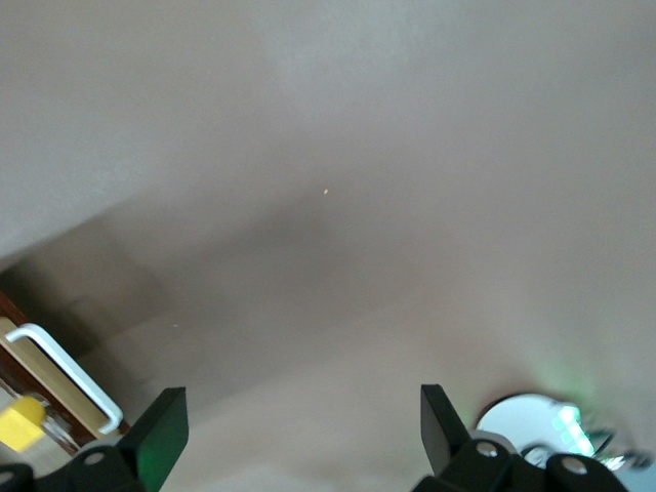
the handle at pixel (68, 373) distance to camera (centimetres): 47
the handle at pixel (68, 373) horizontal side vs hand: left
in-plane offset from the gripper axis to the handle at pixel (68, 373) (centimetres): left 30, down 12
